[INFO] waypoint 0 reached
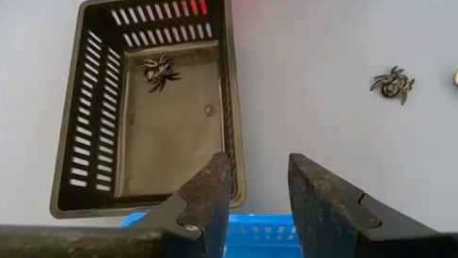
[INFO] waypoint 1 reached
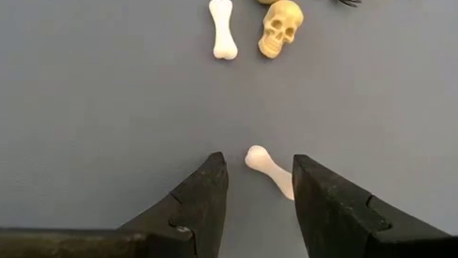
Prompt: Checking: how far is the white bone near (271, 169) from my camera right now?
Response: 118 millimeters.

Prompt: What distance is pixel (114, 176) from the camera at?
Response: 100 millimeters.

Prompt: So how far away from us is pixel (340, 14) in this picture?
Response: 146 millimeters.

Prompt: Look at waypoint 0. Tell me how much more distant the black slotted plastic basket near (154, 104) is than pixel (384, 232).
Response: 189 millimeters.

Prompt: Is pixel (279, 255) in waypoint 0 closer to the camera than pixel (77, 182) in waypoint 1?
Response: No.

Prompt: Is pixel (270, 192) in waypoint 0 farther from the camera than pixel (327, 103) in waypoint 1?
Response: Yes.

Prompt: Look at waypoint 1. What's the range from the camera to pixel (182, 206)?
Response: 67 millimeters.

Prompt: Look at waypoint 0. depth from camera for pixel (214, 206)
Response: 71 millimeters.

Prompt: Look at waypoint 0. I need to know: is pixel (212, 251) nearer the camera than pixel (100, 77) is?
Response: Yes.

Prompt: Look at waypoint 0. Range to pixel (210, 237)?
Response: 70 millimeters.

